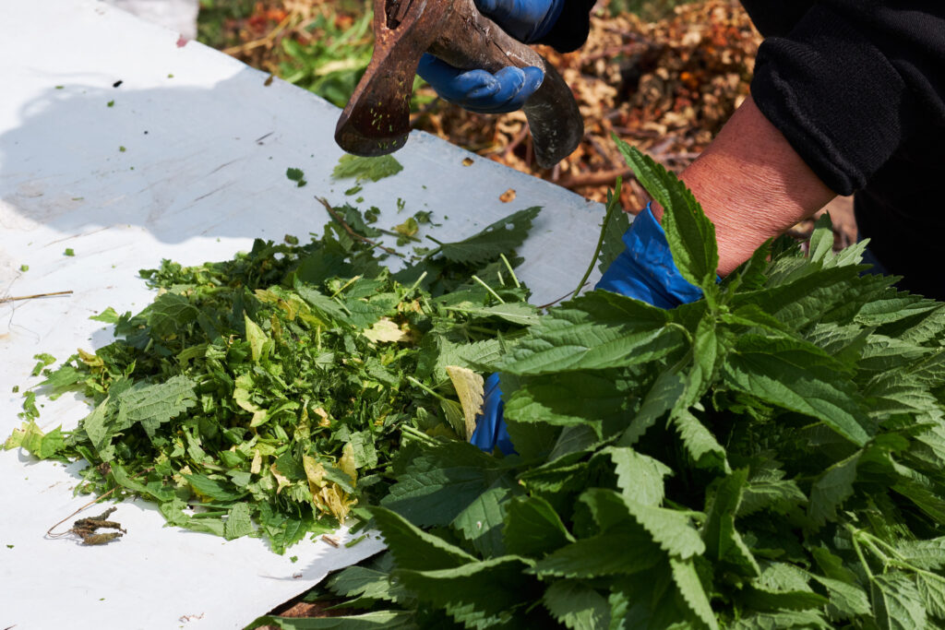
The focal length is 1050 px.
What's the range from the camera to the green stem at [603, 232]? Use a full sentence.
The distance between the lens and the green stem at [603, 232] is 713 mm.
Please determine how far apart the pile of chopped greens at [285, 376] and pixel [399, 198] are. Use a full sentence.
As the crow flies, the pile of chopped greens at [285, 376] to pixel [399, 198] is 272 mm.
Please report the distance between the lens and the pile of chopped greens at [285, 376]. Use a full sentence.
The range from the camera to the pile of chopped greens at [285, 376] is 710 mm.
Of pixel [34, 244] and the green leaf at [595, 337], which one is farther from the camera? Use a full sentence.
Of the green leaf at [595, 337] and pixel [34, 244], the one farther from the camera is pixel [34, 244].
